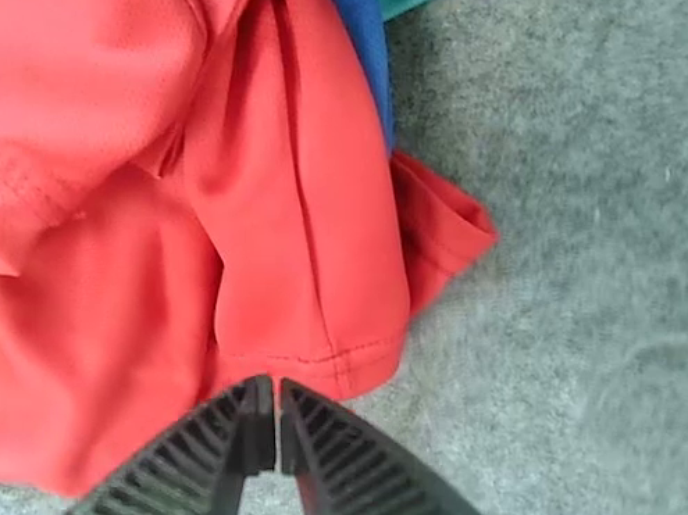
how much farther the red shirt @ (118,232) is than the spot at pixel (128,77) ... 0.036 m
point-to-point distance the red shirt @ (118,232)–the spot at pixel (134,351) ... 0.043 m
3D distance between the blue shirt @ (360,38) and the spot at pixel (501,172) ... 0.072 m
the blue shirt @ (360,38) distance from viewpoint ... 0.178 m
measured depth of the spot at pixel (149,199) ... 0.175 m
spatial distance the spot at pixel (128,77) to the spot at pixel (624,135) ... 0.159 m
